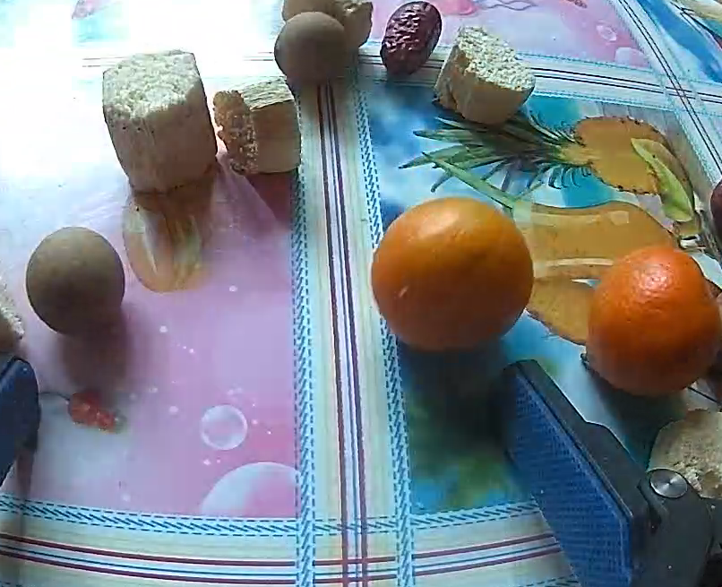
**Question:** For this image, determine the depth of pixel (32, 410). Tell me briefly.
**Answer:** 10.1 cm or so.

**Question:** Find the distance between pixel (127, 10) and the camera. Answer in a sentence.
**Answer:** I'd estimate 16.8 cm.

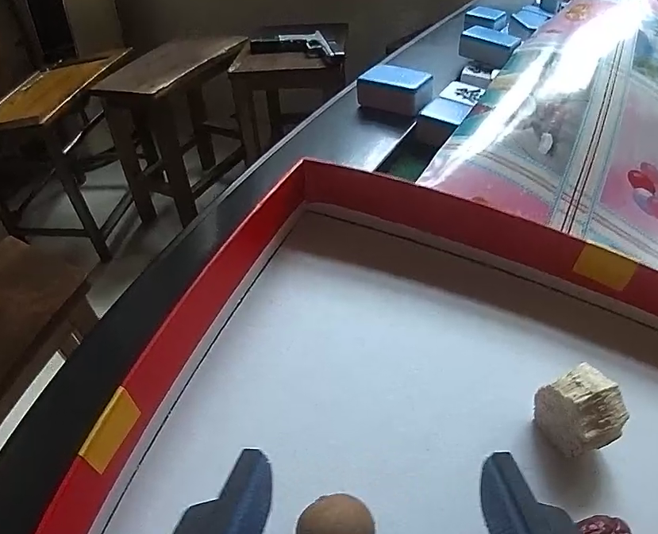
**Question:** For this image, determine the depth of pixel (208, 151). Tell me briefly.
**Answer:** 151.9 cm or so.

**Question:** Find the distance between pixel (565, 430) and the camera. Answer in a sentence.
**Answer:** I'd estimate 13.6 cm.

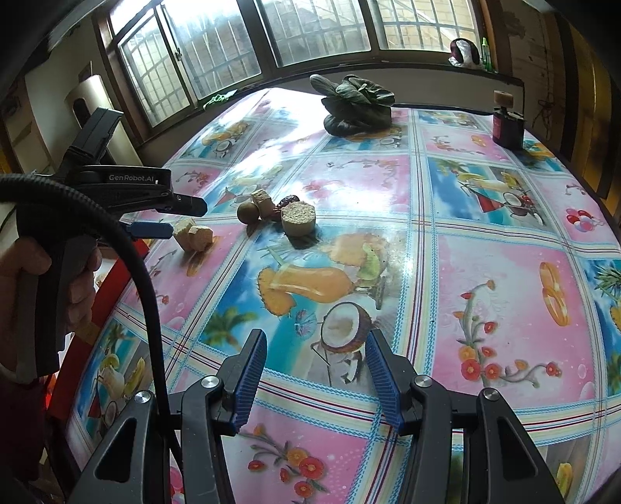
**Question:** For this image, determine the depth of pixel (374, 183). Tell me briefly.
**Answer:** 22.8 cm or so.

**Question:** Find the distance between pixel (340, 379) and the camera. Answer in a sentence.
**Answer:** I'd estimate 11.9 cm.

